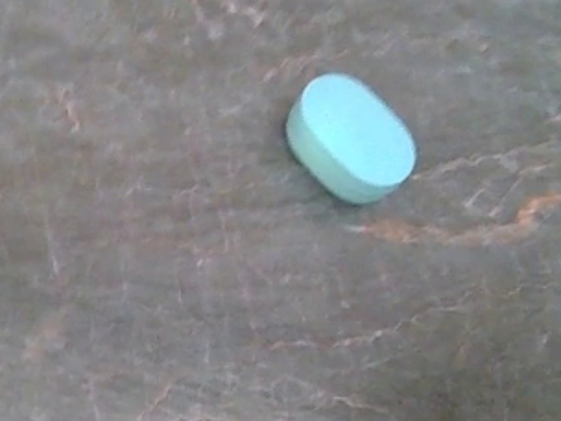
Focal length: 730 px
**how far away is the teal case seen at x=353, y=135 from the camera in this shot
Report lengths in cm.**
around 32.8 centimeters

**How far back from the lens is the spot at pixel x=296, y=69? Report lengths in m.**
around 0.365 meters

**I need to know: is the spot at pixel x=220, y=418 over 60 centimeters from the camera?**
no

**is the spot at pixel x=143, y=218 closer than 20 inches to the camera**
yes

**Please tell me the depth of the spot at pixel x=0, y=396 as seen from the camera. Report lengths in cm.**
around 25.0 centimeters

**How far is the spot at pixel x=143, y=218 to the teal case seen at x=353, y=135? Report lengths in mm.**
around 98 millimeters

